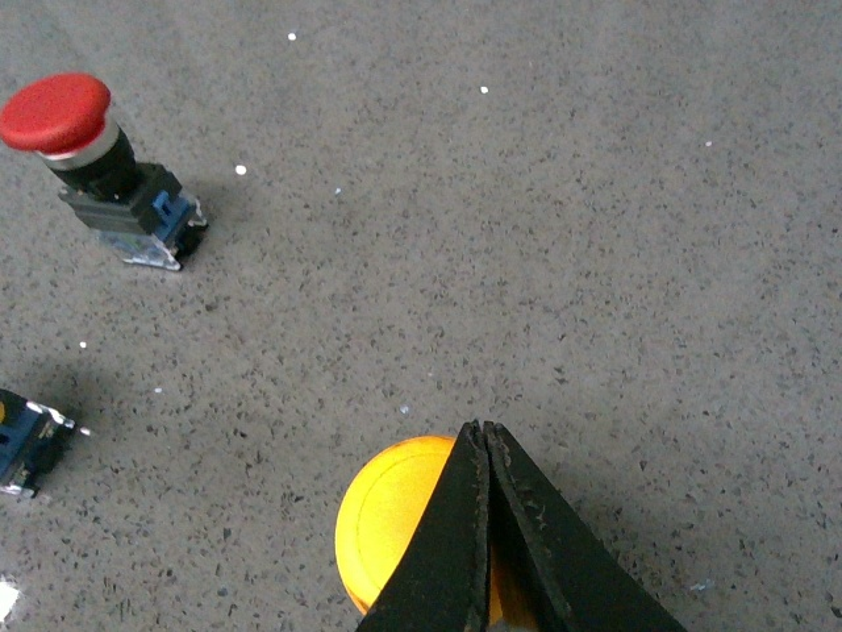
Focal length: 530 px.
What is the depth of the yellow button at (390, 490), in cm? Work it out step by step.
True size ≈ 3.0 cm
Endpoints: (344, 583), (417, 437)
Size in pixels = √((417 - 344)² + (583 - 437)²) = 163 px
Depth = focal length × true size / size in pixels = 530 × 3.0 / 163 = 9.8 cm
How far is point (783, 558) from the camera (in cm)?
15.5
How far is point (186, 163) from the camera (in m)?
0.277
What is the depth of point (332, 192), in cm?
25.4
